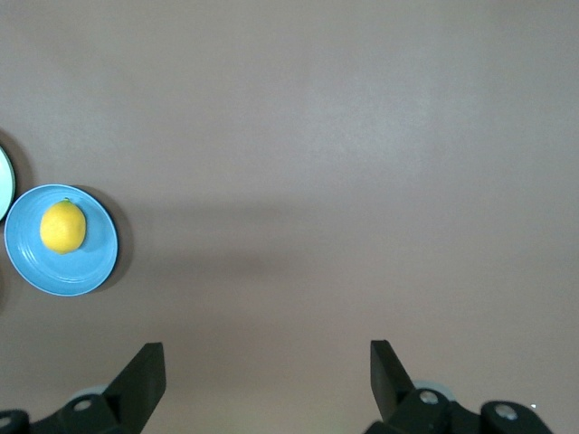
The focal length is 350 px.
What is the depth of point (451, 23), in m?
0.54
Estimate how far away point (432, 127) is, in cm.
56.7
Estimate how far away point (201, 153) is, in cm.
59.0
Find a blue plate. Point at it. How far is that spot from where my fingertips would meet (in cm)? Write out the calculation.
Where the fingertips would meet: pixel (268, 345), depth ~ 16.4 cm
Blue plate: pixel (83, 268), depth ~ 62.0 cm
Forward = object depth - fingertip depth = 62.0 - 16.4 = 45.6 cm
Right of the fingertips ~ -36.0 cm
Down from the fingertips ~ 3.1 cm
Distance = sqrt(forward**2 + right**2 + down**2) = sqrt(45.6**2 + (-36.0)**2 + 3.1**2) = 58.2 cm
